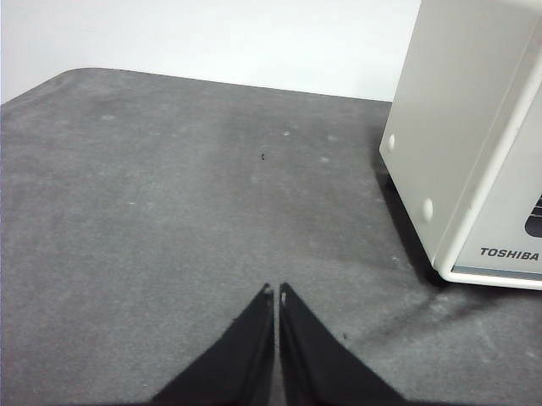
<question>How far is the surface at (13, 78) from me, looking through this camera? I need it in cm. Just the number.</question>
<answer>70</answer>
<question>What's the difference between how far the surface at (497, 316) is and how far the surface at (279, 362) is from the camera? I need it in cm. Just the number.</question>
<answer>5</answer>
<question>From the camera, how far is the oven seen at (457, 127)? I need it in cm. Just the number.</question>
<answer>26</answer>
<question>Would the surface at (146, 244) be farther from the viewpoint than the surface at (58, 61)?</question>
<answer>Nope</answer>
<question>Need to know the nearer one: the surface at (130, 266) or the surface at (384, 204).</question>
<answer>surface at (130, 266)</answer>
